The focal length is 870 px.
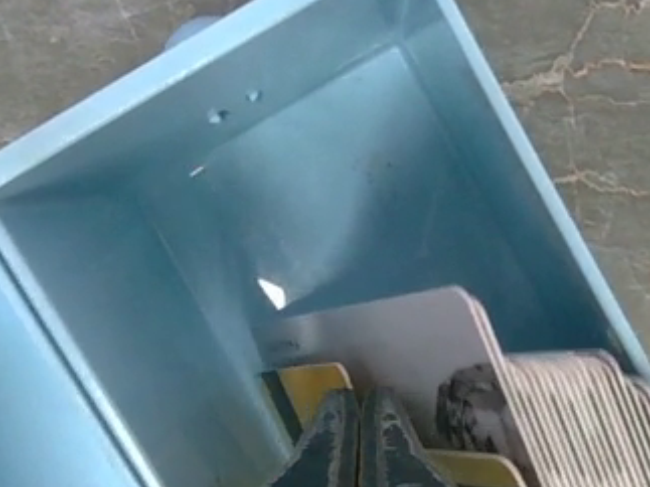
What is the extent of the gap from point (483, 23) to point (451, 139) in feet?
0.09

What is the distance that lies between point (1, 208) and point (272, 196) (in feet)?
0.25

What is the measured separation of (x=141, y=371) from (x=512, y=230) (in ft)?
0.28

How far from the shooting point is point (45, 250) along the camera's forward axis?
13.6 centimetres

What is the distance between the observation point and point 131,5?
0.20 meters

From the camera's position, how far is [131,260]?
0.17m

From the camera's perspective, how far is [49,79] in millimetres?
201

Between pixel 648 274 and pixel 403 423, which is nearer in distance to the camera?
pixel 403 423

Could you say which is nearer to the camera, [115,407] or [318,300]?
[115,407]

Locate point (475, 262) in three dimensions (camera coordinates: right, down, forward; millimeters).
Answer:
(34, 4, 193)

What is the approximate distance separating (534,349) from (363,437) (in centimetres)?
8.4

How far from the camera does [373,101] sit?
0.19m

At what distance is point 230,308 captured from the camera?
0.646ft

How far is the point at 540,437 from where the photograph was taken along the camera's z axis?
0.12m

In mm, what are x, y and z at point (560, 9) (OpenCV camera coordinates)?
(51, -50, 189)

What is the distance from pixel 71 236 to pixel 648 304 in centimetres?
12.4

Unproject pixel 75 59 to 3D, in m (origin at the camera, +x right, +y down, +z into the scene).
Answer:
(-0.055, -0.041, 0.200)

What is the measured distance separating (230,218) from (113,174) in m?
0.04

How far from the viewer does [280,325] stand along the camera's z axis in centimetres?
18.9

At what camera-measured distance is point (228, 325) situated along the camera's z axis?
0.647 ft

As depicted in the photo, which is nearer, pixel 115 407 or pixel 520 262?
pixel 115 407
